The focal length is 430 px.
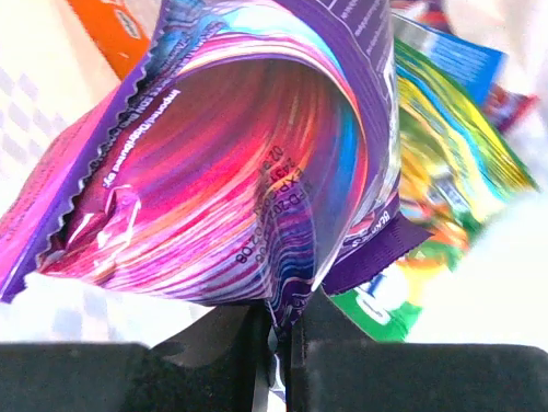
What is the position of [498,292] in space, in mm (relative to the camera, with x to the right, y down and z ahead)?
(160, 61, 293)

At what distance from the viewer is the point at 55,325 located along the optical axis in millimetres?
368

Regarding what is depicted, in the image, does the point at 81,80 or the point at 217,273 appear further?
the point at 81,80

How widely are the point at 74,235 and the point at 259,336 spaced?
3.9 cm

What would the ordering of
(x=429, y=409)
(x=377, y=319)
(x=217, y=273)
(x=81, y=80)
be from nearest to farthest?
(x=429, y=409) < (x=217, y=273) < (x=377, y=319) < (x=81, y=80)

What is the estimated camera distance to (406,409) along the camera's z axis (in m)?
0.029

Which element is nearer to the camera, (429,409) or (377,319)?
(429,409)

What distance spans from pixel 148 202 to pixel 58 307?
0.340 metres

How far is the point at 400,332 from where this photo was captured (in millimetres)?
281

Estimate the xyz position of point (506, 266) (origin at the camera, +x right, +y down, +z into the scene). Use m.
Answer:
(0.166, 0.043, 0.293)

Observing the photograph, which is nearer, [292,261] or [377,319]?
[292,261]

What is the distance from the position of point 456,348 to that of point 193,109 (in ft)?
0.216

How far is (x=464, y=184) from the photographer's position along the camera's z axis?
0.240 meters

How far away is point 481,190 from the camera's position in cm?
23.3

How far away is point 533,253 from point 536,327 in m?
0.052

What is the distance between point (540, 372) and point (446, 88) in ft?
0.759

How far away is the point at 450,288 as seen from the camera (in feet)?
0.985

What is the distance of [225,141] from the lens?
82 mm

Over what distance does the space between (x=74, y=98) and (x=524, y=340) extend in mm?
405

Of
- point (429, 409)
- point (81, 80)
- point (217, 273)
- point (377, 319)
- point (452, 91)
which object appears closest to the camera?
point (429, 409)

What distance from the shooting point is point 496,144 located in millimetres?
224

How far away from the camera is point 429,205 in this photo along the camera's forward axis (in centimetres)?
26.0

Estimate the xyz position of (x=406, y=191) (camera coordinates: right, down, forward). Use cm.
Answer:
(8.2, -0.9, 26.2)
